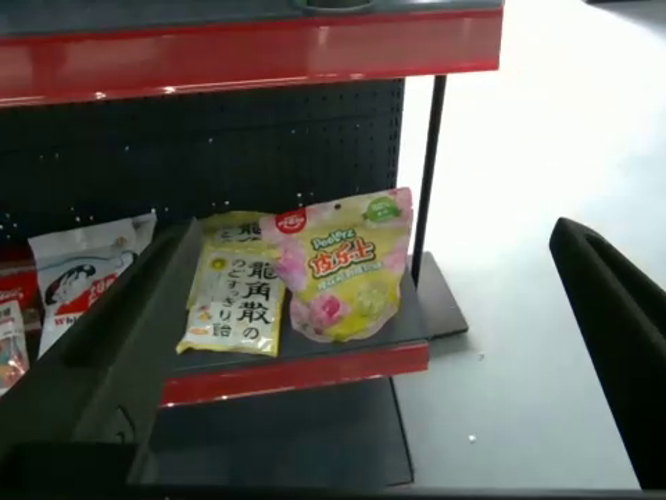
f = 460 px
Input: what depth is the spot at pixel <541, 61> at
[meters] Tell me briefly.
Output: The camera is separated from the spot at pixel <541, 61> by 1.96 meters.
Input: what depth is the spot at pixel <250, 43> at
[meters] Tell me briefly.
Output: The camera is separated from the spot at pixel <250, 43> by 0.29 meters.
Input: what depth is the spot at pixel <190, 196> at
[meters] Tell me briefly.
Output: The camera is separated from the spot at pixel <190, 196> by 0.75 meters.
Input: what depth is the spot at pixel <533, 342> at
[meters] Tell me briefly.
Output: The camera is separated from the spot at pixel <533, 342> by 1.16 meters.
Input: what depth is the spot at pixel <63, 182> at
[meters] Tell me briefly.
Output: The camera is separated from the spot at pixel <63, 182> by 0.70 meters.
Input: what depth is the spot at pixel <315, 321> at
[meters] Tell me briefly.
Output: The camera is separated from the spot at pixel <315, 321> by 0.58 meters.
